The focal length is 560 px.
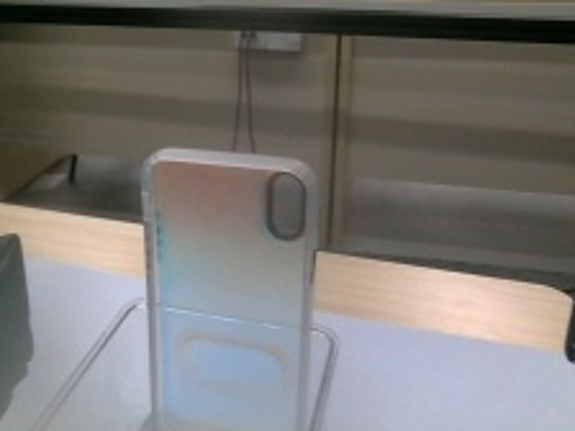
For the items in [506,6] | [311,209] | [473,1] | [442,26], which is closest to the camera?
[311,209]

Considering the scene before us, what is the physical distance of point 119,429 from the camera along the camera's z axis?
0.916ft

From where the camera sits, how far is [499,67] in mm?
1343

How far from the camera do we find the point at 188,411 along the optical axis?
0.276 m

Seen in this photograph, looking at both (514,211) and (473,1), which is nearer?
(473,1)

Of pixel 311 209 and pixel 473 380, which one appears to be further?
pixel 473 380

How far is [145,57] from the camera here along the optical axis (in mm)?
1477

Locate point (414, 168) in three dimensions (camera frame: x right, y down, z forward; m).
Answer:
(0.333, -0.126, 1.511)

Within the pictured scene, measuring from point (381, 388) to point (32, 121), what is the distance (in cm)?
161.2

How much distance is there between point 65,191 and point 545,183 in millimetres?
1618

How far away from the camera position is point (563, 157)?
4.647ft

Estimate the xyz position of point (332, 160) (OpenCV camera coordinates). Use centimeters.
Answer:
(11.9, -15.1, 154.8)

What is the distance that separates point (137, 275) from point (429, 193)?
68.14 inches

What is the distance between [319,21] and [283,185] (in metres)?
0.844

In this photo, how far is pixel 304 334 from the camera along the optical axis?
0.246 m

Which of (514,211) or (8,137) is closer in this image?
(8,137)

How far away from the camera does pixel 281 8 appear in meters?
1.014

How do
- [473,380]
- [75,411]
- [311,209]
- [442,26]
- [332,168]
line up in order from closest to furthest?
[311,209] → [75,411] → [473,380] → [442,26] → [332,168]

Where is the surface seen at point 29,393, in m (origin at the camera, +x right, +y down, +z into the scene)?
(-0.143, 0.099, 0.298)

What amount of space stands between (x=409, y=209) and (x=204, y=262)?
5.847 ft

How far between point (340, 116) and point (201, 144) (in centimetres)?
39.7

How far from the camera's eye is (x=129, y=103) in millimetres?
1552

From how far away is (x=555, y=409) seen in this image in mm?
300
